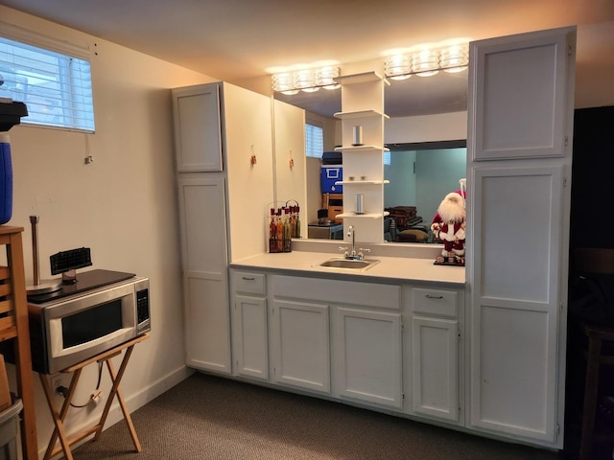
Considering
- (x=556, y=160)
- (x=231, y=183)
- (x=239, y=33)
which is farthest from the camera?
(x=231, y=183)

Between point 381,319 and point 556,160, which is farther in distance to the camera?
point 381,319

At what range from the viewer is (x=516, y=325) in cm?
220

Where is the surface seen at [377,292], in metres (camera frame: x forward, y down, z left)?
(2.49, 0.36, -0.41)

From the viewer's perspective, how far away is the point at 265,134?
11.0ft

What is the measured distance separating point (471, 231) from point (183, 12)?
1840 mm

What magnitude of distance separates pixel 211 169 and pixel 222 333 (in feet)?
3.76

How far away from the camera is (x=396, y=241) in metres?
3.07

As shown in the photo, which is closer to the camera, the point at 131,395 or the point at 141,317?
the point at 141,317

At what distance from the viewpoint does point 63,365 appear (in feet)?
6.18

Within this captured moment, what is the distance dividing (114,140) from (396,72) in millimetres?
1880

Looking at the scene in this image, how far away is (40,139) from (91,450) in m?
1.71

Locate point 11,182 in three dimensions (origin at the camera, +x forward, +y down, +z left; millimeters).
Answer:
(1736, -192, 1193)

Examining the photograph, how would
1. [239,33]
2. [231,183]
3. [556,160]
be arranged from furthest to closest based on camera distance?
[231,183] > [239,33] > [556,160]

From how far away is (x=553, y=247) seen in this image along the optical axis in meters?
2.09

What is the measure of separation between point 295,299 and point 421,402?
0.95m

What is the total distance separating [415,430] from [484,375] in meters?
0.55

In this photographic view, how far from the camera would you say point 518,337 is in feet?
7.22

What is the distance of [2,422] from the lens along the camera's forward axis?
152cm

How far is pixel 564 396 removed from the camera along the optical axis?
2160mm

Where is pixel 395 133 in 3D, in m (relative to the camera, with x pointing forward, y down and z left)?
(3.02, -0.68, -0.62)

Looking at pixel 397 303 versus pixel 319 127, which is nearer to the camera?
pixel 397 303

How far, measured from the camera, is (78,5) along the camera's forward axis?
2.03 meters
